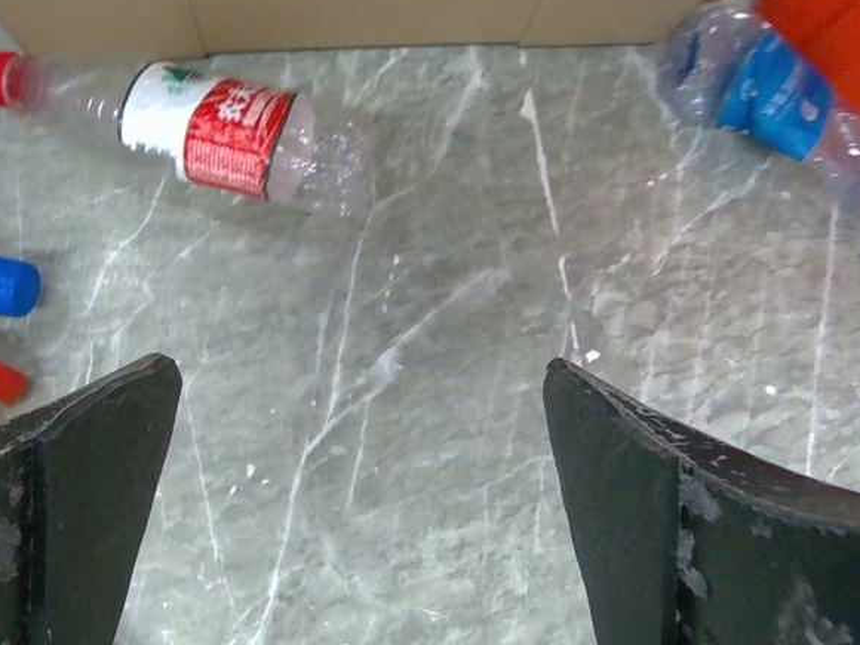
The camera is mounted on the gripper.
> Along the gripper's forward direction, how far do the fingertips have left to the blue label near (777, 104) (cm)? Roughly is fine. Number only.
25
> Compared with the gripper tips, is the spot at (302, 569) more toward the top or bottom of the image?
bottom
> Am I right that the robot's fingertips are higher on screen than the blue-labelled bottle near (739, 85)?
no
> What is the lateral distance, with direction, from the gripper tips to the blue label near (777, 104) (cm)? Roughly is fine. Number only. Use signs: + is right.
24
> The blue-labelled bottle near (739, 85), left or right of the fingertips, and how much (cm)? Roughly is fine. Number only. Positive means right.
22
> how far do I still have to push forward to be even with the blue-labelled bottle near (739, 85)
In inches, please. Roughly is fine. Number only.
10
